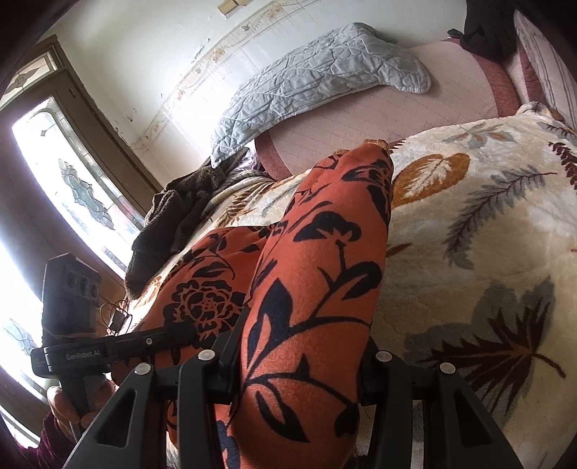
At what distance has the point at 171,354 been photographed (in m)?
0.146

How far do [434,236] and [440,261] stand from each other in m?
0.037

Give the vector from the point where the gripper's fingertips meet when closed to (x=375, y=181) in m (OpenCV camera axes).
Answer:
(0.055, -0.085, 0.007)

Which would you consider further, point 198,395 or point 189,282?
point 189,282

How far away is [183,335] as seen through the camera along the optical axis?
6.01 inches

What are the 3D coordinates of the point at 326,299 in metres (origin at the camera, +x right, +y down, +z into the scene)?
(0.013, 0.017, 0.082)

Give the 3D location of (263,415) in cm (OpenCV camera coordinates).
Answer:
(-1.0, 5.5, 6.1)

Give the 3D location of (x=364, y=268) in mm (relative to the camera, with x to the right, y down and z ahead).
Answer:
(31, 6, 93)

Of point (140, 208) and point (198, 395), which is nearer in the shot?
point (198, 395)

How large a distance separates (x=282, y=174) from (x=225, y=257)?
0.487m

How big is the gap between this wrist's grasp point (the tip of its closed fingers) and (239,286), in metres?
0.080

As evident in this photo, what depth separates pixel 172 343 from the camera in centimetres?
14.7

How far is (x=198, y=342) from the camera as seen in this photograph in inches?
6.20

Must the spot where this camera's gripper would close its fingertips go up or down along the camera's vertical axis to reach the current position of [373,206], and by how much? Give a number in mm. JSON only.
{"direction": "up", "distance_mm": 64}

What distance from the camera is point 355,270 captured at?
9.1 cm

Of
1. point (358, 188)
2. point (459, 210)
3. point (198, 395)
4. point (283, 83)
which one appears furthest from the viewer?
point (283, 83)

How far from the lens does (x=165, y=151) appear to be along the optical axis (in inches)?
42.28

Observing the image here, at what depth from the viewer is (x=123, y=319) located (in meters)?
0.547

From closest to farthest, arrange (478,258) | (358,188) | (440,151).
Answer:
(358,188) < (478,258) < (440,151)

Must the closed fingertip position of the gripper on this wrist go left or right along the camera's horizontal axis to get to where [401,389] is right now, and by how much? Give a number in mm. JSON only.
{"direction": "right", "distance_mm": 37}

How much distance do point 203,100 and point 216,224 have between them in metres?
0.703

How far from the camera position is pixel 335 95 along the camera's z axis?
40.1 cm

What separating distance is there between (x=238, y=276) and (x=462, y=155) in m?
0.372

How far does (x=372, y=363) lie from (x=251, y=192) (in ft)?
2.052

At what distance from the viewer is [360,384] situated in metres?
0.072

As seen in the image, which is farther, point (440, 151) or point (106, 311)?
point (106, 311)

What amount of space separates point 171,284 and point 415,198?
0.311 metres
